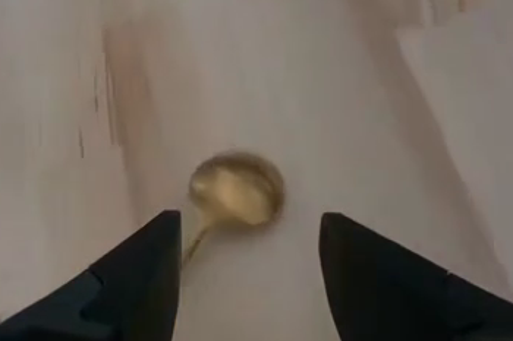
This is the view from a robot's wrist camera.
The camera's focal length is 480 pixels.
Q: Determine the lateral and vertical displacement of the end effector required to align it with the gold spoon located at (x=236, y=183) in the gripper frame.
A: Left 0.001m and down 0.025m.
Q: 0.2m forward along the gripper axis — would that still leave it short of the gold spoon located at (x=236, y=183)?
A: Nope.
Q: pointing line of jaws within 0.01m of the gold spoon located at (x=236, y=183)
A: Nope.
